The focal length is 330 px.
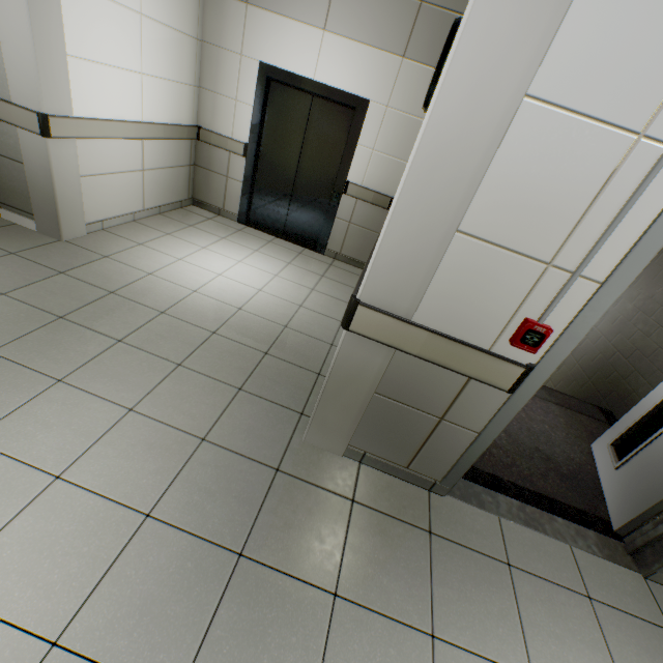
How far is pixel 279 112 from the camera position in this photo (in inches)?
180

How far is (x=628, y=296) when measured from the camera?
4262 mm

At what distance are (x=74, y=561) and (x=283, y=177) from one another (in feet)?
15.9

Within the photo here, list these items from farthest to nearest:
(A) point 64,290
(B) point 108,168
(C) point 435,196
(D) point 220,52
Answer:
(D) point 220,52 → (B) point 108,168 → (A) point 64,290 → (C) point 435,196

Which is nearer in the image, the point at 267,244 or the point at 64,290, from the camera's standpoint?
the point at 64,290

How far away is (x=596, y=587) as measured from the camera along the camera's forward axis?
6.66 feet

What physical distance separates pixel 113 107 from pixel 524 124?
4035 mm

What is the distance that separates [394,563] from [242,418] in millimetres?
1260

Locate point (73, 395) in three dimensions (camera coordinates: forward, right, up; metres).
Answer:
(2.06, -1.61, -0.40)

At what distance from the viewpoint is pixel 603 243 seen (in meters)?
1.32

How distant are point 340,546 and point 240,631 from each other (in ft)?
1.94

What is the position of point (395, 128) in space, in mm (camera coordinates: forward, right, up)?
(4266, 820, 2606)

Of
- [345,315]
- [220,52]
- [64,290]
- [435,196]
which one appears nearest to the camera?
[435,196]

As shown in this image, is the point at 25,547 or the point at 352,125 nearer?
the point at 25,547

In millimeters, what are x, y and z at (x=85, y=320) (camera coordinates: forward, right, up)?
(2609, -1937, 86)

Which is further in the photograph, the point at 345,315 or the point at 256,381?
the point at 256,381

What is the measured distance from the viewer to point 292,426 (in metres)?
2.36

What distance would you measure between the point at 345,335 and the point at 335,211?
11.8 feet

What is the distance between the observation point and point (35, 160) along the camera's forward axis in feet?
9.98

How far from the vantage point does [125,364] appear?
238 cm

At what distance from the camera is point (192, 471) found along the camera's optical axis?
6.21 ft

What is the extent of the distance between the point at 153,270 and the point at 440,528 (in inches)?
136

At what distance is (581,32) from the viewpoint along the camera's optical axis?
1070 mm
